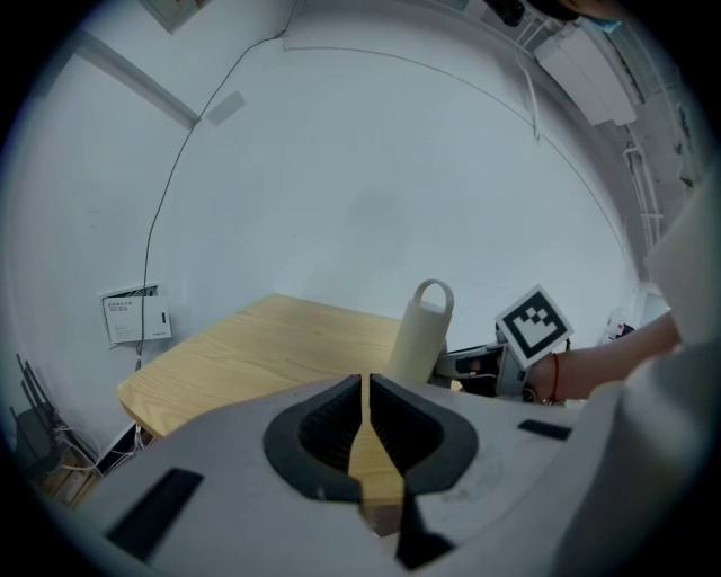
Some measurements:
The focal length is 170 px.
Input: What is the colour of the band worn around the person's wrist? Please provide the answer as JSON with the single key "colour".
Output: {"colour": "red"}
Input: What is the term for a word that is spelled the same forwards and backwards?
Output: A word that is spelled the same forwards and backwards is called a palindrome.
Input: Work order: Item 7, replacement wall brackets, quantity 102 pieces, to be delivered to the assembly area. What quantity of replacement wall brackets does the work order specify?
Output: The work order specifies 102 pieces.
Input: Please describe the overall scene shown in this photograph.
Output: The photograph is a wide-angle view of an indoor space with plain white walls, seen from behind a gripper with dark jaws. A pale wooden surface lies ahead, with a cream-coloured object that has a loop at its top standing near its right side. On the right, a person's arm extends into view beside a device bearing a square black-and-white marker.
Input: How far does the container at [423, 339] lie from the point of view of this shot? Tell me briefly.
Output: Estimated at 0.184m.
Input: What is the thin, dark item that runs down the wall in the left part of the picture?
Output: A black cable
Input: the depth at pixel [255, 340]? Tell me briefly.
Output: 0.330m from the camera.
